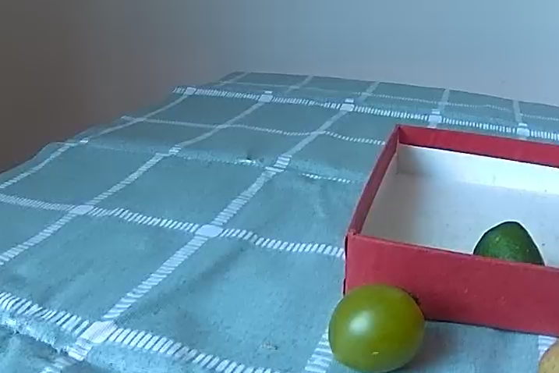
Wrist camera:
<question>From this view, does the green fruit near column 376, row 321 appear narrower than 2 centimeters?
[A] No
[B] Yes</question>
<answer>[A] No</answer>
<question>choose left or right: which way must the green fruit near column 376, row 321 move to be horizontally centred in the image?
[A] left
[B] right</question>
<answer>[A] left</answer>
